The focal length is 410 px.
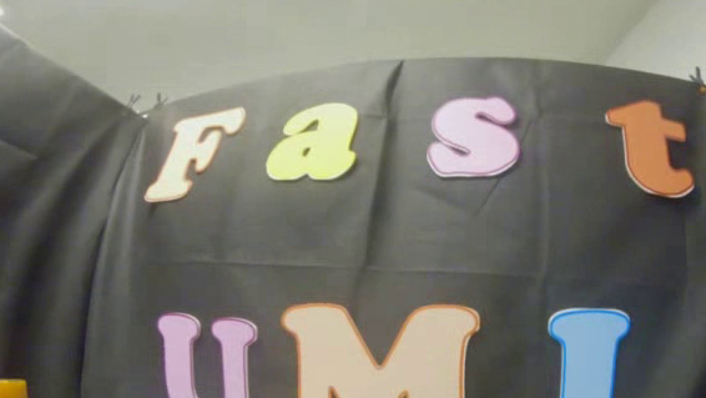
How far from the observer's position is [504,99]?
85.0 centimetres

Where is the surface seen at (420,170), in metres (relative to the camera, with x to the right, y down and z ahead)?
(0.136, -0.069, 0.815)

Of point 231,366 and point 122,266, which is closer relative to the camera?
point 231,366

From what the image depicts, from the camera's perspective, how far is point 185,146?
1.035 metres

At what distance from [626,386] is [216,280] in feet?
2.889

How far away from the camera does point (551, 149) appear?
75.4cm

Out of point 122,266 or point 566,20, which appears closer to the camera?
point 122,266

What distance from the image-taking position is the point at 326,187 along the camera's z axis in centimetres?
85.9

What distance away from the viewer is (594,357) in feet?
1.824

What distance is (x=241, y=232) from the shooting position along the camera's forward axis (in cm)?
87.0

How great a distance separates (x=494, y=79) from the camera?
2.919 ft

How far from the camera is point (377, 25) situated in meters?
2.048

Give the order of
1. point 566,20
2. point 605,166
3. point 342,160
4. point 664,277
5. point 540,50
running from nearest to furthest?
point 664,277 < point 605,166 < point 342,160 < point 566,20 < point 540,50

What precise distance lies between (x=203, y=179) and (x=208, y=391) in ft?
1.861

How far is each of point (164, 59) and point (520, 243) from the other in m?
2.432

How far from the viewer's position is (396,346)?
665 mm

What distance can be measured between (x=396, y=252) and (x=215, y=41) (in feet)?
6.732

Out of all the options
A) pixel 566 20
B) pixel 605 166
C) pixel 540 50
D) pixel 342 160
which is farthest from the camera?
pixel 540 50

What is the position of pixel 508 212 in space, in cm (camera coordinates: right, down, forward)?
(29.3, 2.2, 72.1)

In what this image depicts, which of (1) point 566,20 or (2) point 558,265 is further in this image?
(1) point 566,20

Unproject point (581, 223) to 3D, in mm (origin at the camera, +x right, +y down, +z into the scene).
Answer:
(428, 35, 666)

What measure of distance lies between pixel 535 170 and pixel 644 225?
254 mm

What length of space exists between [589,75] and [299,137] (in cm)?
71.7
